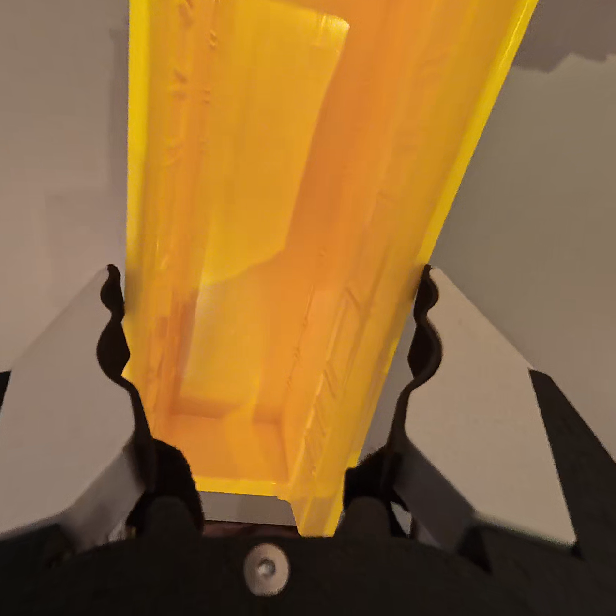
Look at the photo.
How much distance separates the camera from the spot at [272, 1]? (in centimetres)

Somewhere near 17.2 centimetres.

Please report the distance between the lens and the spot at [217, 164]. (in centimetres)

Estimated at 19.9 centimetres.

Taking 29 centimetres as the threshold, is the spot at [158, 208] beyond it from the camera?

no

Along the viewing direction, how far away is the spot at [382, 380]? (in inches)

That's 6.5 inches.

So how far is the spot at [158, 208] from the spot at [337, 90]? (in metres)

approx 0.114 metres

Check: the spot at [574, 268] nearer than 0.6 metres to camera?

yes

